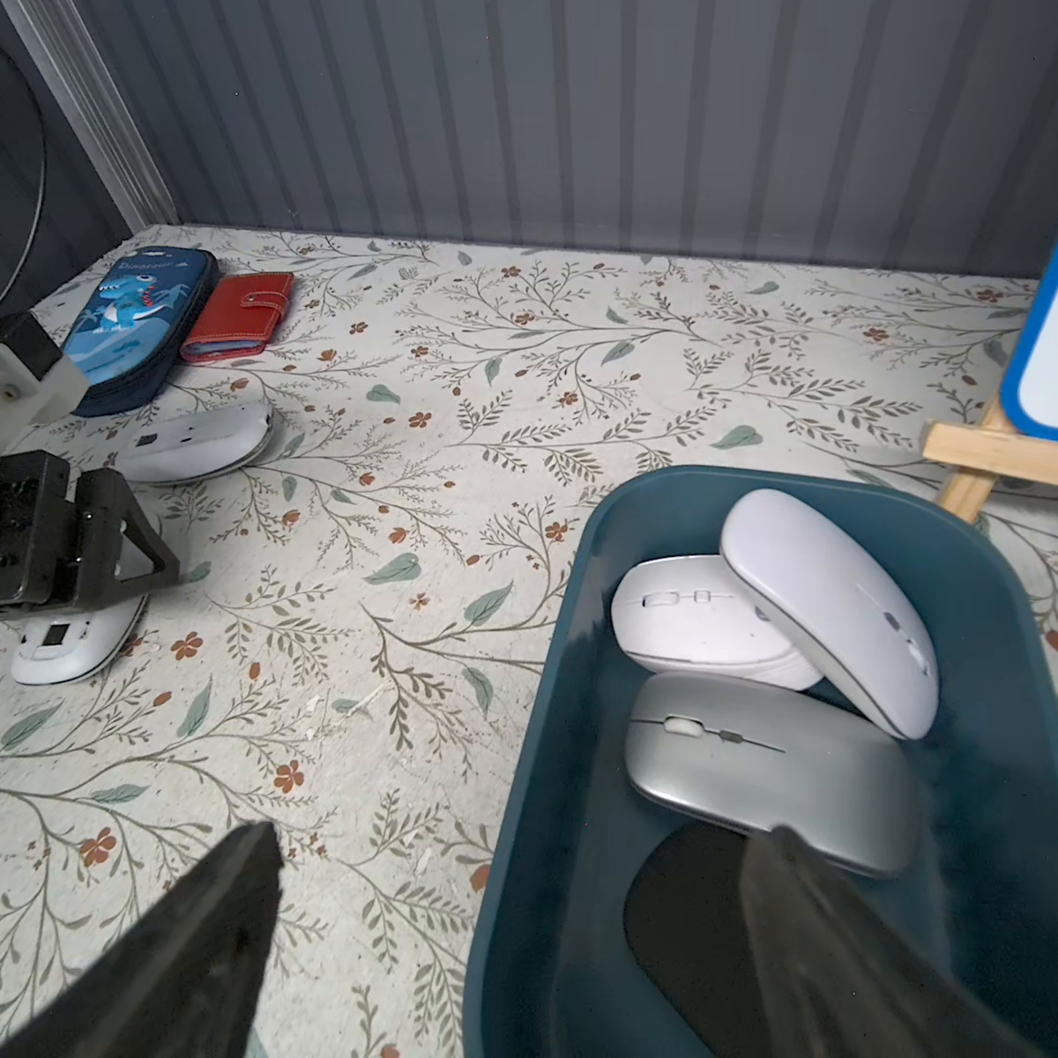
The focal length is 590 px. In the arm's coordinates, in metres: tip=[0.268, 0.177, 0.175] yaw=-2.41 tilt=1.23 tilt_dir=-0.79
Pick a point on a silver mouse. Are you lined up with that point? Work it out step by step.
Silver mouse: pixel (770, 771)
Spot straight below the gripper: (578, 1004)
Error right in the image ~ 0.079 m
Error up in the image ~ 0.064 m
Image right, in the arm's axes = (cos(yaw), sin(yaw)) = (cos(-2.41), sin(-2.41)) = (-0.744, -0.668)
Image up, in the arm's axes = (-sin(yaw), cos(yaw)) = (0.668, -0.744)
Move = error right * image right + error up * image up = 0.079 * (-0.744, -0.668) + 0.064 * (0.668, -0.744) = (-0.016, -0.100) m
Goal = tip + move = (0.268, 0.177) + (-0.016, -0.100) = (0.252, 0.077) m
Length of the move = sqrt((-0.016)**2 + (-0.100)**2) = 0.101 m
Lined up (within 0.02 m)? 0.101 >= 0.02, so no
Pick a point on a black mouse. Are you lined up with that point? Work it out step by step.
Black mouse: pixel (687, 917)
Spot straight below the gripper: (578, 1004)
Error right in the image ~ 0.042 m
Error up in the image ~ 0.023 m
Image right, in the arm's axes = (cos(yaw), sin(yaw)) = (cos(-2.41), sin(-2.41)) = (-0.744, -0.668)
Image up, in the arm's axes = (-sin(yaw), cos(yaw)) = (0.668, -0.744)
Move = error right * image right + error up * image up = 0.042 * (-0.744, -0.668) + 0.023 * (0.668, -0.744) = (-0.016, -0.045) m
Goal = tip + move = (0.268, 0.177) + (-0.016, -0.045) = (0.252, 0.132) m
Length of the move = sqrt((-0.016)**2 + (-0.045)**2) = 0.048 m
Lined up (within 0.02 m)? 0.048 >= 0.02, so no
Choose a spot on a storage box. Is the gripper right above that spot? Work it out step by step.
Storage box: pixel (777, 482)
Spot straight below the gripper: (578, 1004)
Error right in the image ~ 0.104 m
Error up in the image ~ 0.168 m
Image right, in the arm's axes = (cos(yaw), sin(yaw)) = (cos(-2.41), sin(-2.41)) = (-0.744, -0.668)
Image up, in the arm's axes = (-sin(yaw), cos(yaw)) = (0.668, -0.744)
Move = error right * image right + error up * image up = 0.104 * (-0.744, -0.668) + 0.168 * (0.668, -0.744) = (0.035, -0.194) m
Goal = tip + move = (0.268, 0.177) + (0.035, -0.194) = (0.303, -0.017) m
Length of the move = sqrt(0.035**2 + (-0.194)**2) = 0.197 m
Lined up (within 0.02 m)? 0.197 >= 0.02, so no
